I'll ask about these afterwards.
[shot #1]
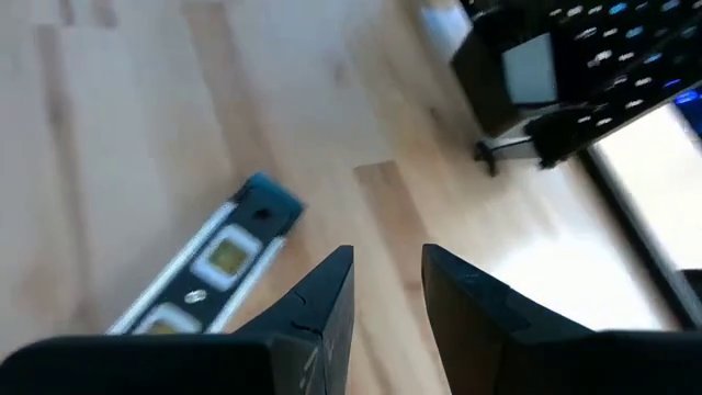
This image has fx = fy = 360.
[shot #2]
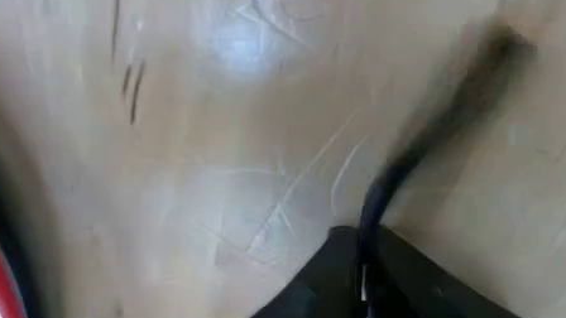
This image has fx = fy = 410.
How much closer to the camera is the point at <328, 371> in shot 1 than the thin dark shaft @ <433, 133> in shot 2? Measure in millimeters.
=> 21 mm
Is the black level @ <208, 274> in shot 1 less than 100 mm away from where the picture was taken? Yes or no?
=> no
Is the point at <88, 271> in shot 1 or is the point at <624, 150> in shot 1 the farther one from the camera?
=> the point at <624, 150> in shot 1
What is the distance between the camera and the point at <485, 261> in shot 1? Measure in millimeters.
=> 296 mm
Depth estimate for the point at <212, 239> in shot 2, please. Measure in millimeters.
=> 105 mm
